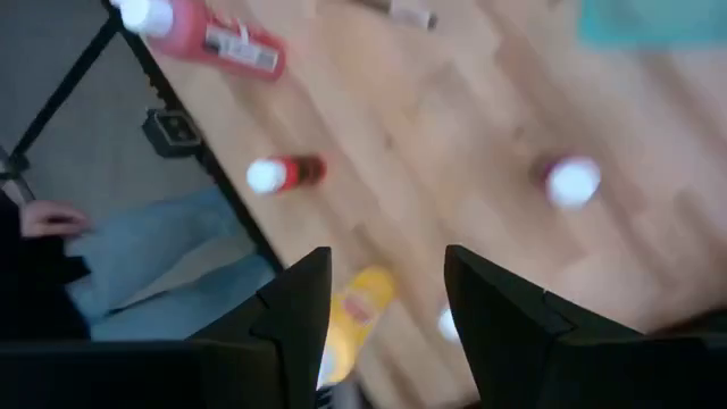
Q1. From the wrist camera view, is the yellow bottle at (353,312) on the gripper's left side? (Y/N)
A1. Y.

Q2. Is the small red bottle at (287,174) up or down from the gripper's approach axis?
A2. Down.

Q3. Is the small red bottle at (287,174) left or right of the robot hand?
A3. Left.

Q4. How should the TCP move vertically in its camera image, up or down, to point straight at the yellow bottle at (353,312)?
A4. Down.

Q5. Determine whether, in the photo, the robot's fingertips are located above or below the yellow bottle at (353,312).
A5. Above.

